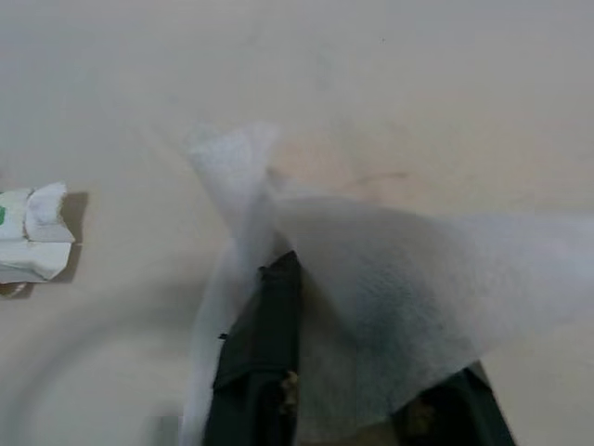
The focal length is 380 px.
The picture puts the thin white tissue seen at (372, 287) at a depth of 6.8cm.
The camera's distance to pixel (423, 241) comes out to 7.9cm.
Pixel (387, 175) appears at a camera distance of 9.0cm.
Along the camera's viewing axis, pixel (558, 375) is 6.3cm out.
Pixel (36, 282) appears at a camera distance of 10.5cm.
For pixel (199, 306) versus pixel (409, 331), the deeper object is pixel (199, 306).
